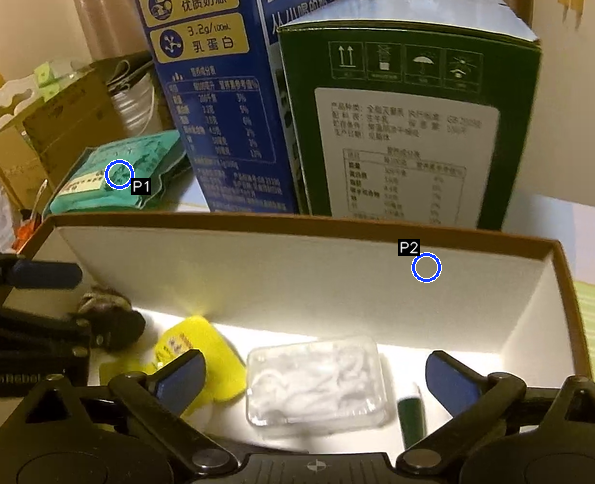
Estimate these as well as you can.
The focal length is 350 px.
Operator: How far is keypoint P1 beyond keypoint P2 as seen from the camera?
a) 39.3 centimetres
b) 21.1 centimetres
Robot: b)
